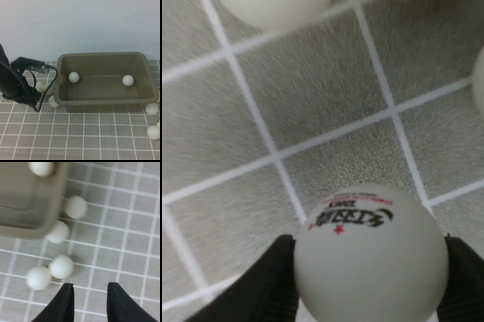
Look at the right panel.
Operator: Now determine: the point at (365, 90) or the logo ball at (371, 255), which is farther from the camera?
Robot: The point at (365, 90).
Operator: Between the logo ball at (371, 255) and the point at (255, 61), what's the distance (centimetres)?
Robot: 10.1 centimetres.
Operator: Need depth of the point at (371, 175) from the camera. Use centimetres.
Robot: 16.8 centimetres.
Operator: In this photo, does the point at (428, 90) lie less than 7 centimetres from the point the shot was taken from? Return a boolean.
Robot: False
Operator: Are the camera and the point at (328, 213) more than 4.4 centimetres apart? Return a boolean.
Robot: True
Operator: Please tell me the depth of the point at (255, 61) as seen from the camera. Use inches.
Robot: 6.3 inches.
